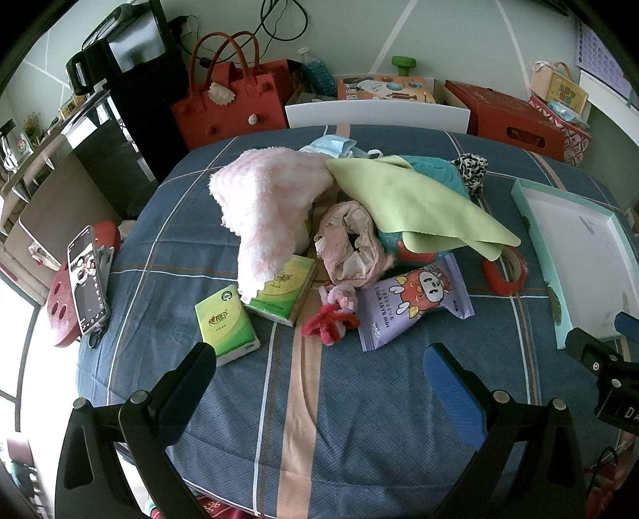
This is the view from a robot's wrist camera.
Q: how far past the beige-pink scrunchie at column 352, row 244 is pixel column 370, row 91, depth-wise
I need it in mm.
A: 240 mm
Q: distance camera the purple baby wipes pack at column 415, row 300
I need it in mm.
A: 181 mm
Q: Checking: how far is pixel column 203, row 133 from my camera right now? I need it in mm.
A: 499 mm
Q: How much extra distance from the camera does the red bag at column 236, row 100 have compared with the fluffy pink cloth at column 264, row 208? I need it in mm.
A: 275 mm
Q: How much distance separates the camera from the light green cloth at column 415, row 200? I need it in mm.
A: 154 mm
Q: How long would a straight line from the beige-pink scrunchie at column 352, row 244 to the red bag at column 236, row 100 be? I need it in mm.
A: 483 mm
